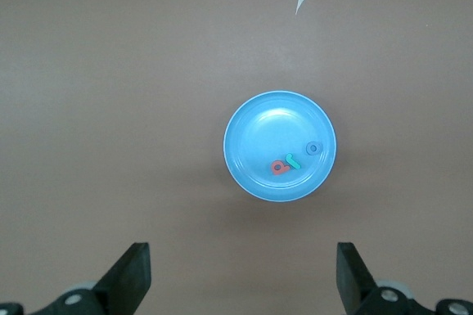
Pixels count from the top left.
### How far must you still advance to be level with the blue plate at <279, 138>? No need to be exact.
16 inches

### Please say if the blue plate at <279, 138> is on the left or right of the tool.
right

